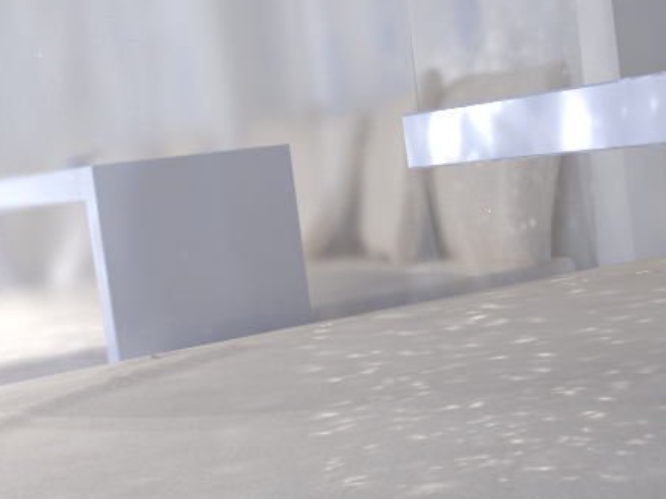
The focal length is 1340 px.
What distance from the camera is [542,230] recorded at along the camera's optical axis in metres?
3.07

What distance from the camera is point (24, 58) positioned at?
2525mm

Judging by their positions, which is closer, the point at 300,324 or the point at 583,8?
the point at 300,324

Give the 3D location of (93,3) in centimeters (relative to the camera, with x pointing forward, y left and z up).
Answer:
(255, 44, 45)

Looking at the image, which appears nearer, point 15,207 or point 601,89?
point 601,89

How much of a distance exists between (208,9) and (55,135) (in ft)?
1.27

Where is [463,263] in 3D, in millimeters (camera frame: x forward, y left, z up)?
(2904, -284, -31)

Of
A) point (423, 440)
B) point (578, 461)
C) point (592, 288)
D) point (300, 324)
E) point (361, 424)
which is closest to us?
point (578, 461)

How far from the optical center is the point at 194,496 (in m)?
1.31

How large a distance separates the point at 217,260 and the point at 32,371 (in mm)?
404

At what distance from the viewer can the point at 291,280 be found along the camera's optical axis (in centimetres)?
275

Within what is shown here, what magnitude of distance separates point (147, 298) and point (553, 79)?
1.09m

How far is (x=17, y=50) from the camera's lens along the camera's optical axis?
8.26ft

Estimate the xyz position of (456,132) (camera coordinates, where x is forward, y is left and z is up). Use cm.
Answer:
(149, -14, 13)

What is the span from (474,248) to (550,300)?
1.80 feet

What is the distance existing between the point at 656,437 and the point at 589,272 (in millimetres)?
1626

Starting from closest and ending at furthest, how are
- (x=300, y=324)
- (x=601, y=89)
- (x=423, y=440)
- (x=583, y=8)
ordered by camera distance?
1. (x=601, y=89)
2. (x=423, y=440)
3. (x=300, y=324)
4. (x=583, y=8)

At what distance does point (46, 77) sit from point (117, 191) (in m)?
0.24

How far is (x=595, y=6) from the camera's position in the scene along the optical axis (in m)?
3.10

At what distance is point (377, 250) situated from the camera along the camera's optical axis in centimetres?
284

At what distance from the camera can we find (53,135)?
255 cm

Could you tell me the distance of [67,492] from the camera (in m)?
1.43

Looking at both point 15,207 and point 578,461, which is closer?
point 578,461
